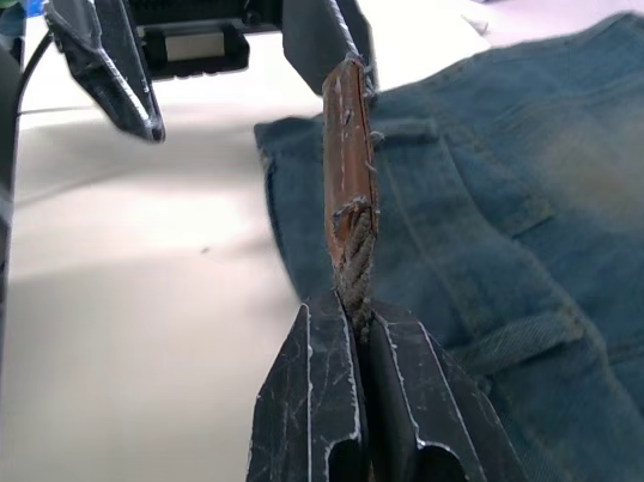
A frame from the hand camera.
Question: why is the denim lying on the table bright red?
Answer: it's not red, it's blue

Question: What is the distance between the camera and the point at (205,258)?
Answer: 0.269 meters

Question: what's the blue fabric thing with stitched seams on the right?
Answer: a denim garment

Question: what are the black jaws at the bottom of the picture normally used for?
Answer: they're used for gripping and holding things.

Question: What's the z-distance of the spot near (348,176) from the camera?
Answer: 0.087 meters

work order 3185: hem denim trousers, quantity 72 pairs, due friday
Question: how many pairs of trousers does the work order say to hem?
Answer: the work order says to hem 72 pairs.

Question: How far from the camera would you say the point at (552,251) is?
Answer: 0.254 meters

